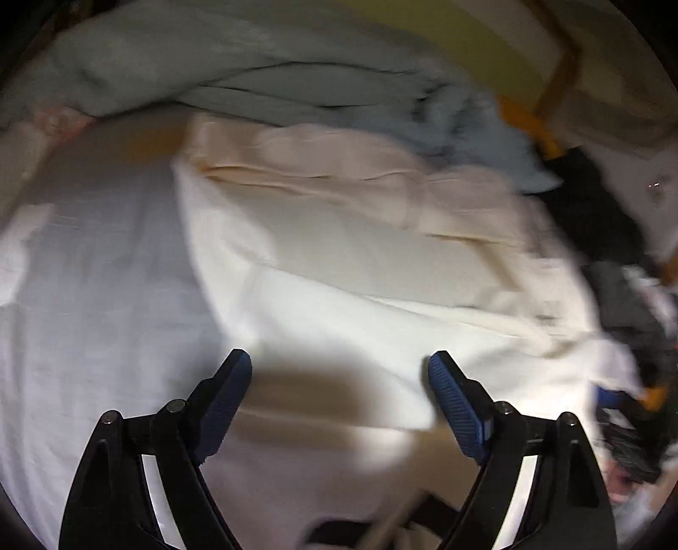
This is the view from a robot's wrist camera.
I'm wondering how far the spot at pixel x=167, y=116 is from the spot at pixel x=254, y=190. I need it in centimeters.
27.3 centimeters
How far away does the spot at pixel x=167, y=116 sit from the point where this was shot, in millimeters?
283 millimeters
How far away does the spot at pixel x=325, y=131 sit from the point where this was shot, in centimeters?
28.9 centimeters
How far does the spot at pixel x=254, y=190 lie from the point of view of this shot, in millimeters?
218 millimeters
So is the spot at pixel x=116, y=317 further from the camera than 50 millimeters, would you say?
Yep
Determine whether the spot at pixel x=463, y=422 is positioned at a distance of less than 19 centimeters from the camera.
Yep
